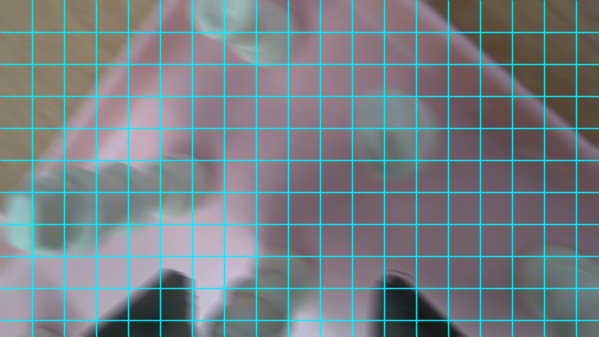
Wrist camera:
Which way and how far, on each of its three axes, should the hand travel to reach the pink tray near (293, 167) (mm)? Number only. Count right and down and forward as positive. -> (1, -17, 29)
